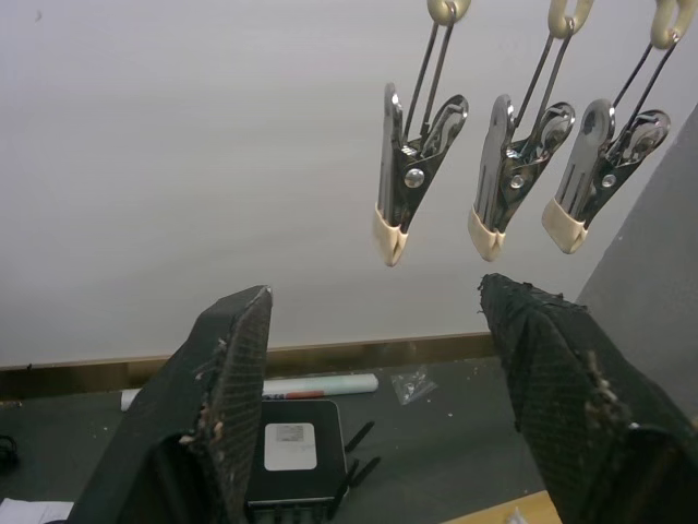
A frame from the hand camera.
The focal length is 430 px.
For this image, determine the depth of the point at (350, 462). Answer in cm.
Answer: I'd estimate 93.1cm.
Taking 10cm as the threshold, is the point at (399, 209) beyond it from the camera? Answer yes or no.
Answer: Yes
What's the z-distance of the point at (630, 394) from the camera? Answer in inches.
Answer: Maybe 2.4in.
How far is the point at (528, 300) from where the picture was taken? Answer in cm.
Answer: Roughly 8.4cm.
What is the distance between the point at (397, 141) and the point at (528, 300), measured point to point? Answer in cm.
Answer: Around 12.5cm.
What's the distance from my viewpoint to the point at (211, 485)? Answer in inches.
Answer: Around 2.5in.
